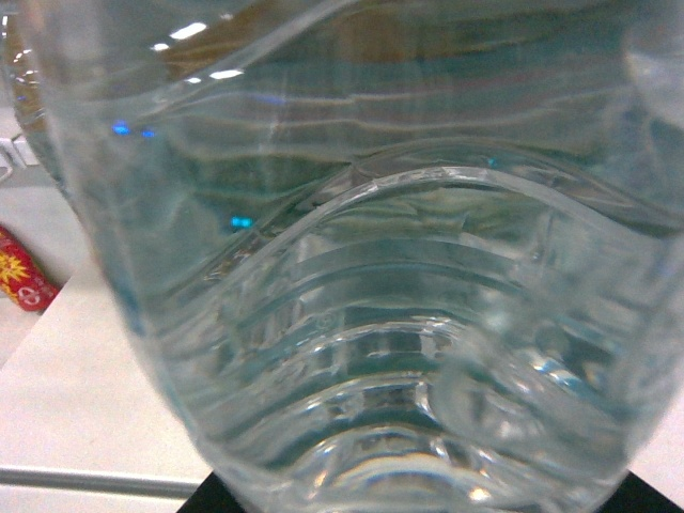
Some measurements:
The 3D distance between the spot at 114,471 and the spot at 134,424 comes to 2.6 centimetres.
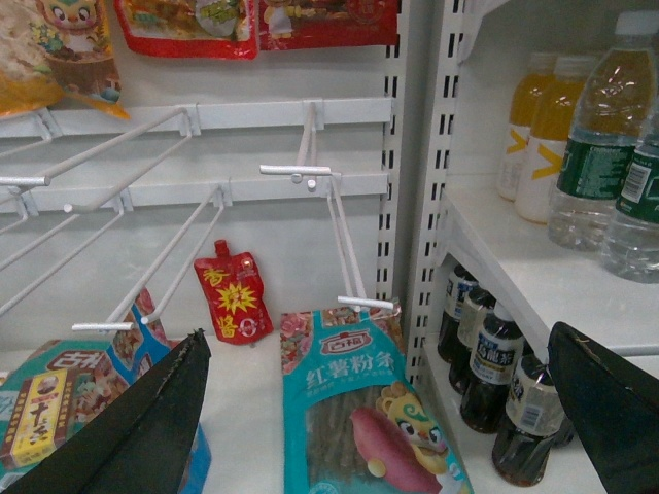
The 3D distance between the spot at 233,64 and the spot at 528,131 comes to 35.9 centimetres.
